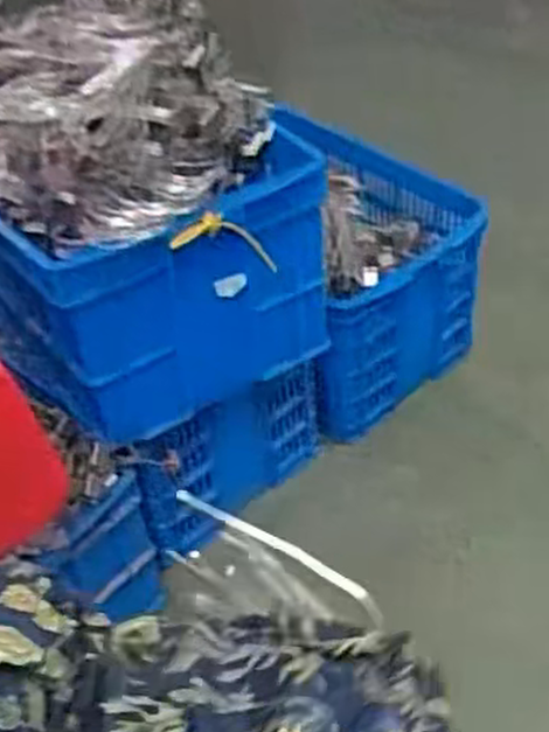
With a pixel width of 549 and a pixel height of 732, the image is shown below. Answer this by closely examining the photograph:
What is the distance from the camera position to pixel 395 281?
1650mm

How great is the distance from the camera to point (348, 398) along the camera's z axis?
1.767 meters

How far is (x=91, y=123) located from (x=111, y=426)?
15.92 inches

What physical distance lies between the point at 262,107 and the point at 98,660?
109.5cm

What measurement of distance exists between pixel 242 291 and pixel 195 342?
9.8 cm

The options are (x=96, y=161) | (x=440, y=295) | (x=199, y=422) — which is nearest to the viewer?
(x=96, y=161)

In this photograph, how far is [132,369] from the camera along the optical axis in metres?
1.323

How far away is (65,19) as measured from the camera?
4.464 feet

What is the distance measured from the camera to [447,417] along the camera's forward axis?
2.023 metres

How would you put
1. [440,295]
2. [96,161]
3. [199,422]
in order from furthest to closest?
1. [440,295]
2. [199,422]
3. [96,161]

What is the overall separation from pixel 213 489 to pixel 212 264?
420 millimetres

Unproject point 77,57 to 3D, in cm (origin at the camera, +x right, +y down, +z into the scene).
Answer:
(-25.0, -39.0, 133.0)

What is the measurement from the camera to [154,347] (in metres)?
1.328

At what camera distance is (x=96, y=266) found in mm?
1250

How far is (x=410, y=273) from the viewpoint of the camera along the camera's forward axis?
1689 millimetres

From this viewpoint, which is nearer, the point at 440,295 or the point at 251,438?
the point at 251,438

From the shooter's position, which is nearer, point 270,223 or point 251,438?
point 270,223

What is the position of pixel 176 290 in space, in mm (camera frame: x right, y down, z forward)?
(-127, -96, 1295)

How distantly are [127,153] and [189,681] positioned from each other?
96.6cm

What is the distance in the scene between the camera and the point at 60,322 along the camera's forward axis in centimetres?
127.3

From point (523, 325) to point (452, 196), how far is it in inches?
17.61

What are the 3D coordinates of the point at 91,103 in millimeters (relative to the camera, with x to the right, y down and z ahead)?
(-231, -331, 1314)
